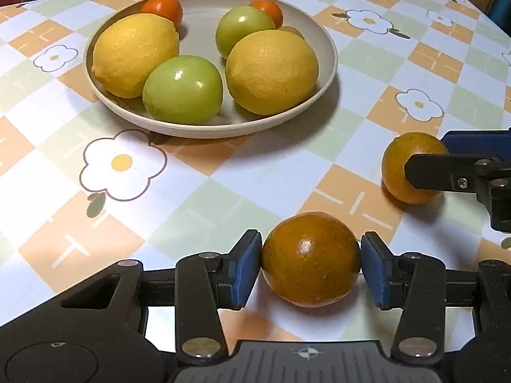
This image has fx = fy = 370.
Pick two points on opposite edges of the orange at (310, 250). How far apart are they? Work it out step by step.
Real size ≈ 3.9 cm
Edge pixels: (310, 212), (310, 307)
Apparent size = 307 - 212 = 95 px
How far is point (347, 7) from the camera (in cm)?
41.1
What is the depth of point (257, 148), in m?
0.236
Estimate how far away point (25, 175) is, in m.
0.182
